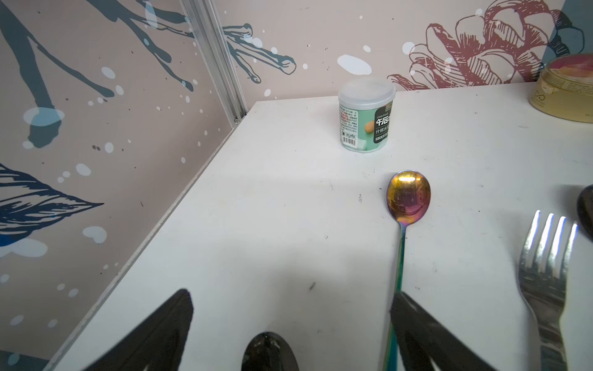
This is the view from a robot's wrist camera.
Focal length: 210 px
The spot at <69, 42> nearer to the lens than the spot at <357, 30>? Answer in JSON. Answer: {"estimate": true}
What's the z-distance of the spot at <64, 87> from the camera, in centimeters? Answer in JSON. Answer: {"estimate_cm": 23}
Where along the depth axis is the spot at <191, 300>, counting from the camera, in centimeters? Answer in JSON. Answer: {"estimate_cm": 10}
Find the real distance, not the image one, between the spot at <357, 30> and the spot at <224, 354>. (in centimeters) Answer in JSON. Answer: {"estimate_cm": 45}
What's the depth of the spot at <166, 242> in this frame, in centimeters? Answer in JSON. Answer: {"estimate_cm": 25}
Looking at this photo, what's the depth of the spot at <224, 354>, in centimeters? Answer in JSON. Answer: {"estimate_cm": 16}
